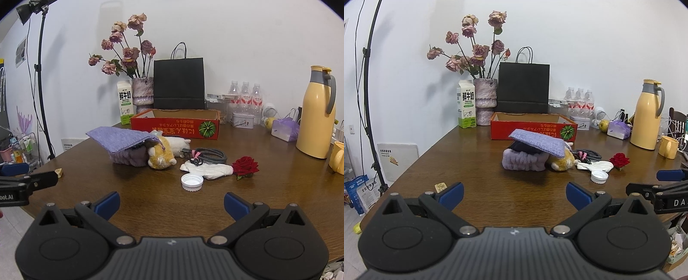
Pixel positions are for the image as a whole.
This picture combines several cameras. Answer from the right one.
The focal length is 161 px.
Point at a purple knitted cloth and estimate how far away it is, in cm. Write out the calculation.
Pixel: (538, 142)
Edges: (514, 129), (564, 150)
Size in pixels = √((564 - 514)² + (150 - 129)²) = 54 px
Physical size ≈ 9.6 cm
Depth = focal length · physical size / size in pixels = 161 · 9.6 / 54 = 28.6 cm
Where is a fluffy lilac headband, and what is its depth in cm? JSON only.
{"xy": [525, 161], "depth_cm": 34.4}
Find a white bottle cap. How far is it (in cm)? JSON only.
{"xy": [598, 177], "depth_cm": 31.4}
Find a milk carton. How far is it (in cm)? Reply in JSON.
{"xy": [466, 104], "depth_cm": 72.3}
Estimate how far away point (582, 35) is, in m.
0.759
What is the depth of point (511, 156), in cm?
35.1
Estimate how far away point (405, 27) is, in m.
0.675
